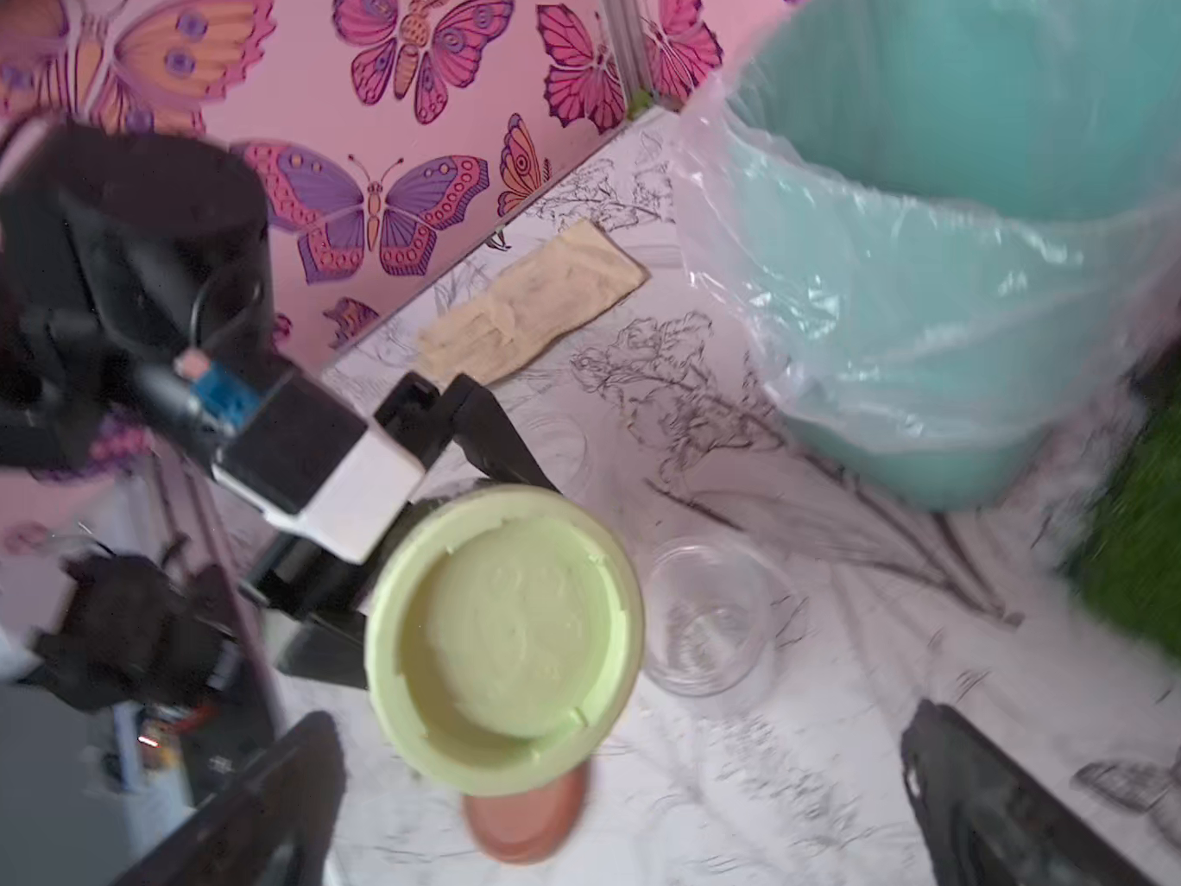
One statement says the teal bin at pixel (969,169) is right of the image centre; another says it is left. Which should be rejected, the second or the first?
The second.
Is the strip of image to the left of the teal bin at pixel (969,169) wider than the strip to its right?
Yes.
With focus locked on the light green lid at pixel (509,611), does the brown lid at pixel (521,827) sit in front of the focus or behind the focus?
Behind the focus.
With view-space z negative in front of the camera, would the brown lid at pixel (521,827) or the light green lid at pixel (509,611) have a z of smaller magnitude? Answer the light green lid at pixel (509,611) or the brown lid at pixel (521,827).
The light green lid.
